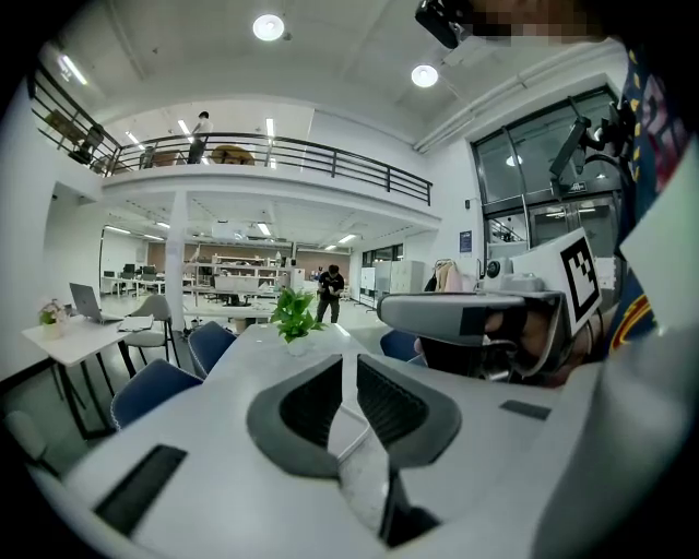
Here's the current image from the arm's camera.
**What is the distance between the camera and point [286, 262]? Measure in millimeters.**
2748

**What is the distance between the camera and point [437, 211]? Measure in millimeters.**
3770

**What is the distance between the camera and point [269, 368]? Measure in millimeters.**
576

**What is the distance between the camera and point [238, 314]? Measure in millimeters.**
2569

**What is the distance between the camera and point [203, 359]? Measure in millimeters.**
538

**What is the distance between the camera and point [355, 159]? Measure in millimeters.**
3254

